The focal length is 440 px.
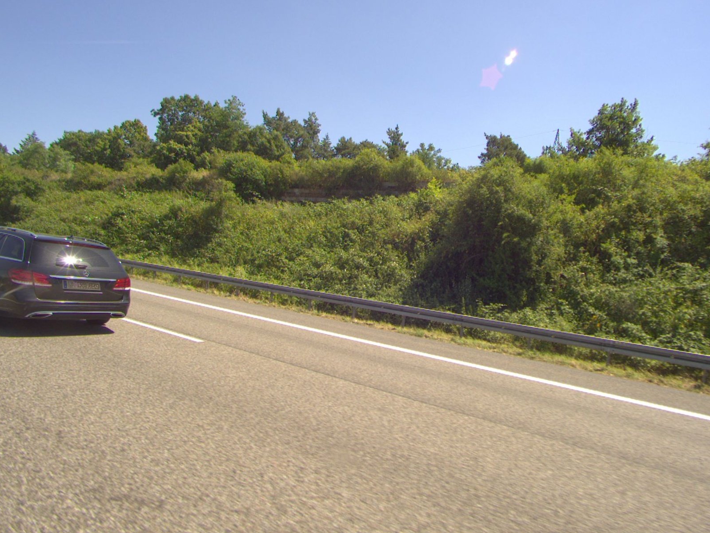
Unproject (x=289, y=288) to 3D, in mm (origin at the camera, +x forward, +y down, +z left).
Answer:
(19963, 932, 2948)

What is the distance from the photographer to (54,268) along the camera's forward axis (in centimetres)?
605

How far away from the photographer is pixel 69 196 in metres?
44.0

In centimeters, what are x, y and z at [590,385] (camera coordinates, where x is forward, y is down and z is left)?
(840, 226, -467)

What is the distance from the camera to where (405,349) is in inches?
393

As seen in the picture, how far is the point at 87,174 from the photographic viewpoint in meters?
49.0

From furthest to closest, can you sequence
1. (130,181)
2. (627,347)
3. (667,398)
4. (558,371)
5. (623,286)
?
(130,181) → (623,286) → (627,347) → (558,371) → (667,398)

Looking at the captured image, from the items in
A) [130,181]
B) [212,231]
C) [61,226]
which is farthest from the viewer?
[130,181]

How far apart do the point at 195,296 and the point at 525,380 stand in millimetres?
12532

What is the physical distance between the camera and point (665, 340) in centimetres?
1197

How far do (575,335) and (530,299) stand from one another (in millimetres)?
4921

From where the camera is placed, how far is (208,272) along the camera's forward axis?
22677mm

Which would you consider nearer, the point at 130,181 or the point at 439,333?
the point at 439,333

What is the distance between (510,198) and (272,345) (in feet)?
38.8

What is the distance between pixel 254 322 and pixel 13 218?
45032mm

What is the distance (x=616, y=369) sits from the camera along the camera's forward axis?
11.3m

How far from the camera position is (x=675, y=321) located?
12289 millimetres

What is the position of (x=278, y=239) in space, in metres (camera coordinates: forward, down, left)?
(25.50, -1.51, 4.37)

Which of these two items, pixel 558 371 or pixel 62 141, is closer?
pixel 558 371

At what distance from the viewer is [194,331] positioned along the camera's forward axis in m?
8.84

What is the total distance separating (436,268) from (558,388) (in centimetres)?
1035

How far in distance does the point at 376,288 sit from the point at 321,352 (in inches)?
393

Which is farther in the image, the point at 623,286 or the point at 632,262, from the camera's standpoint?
the point at 632,262
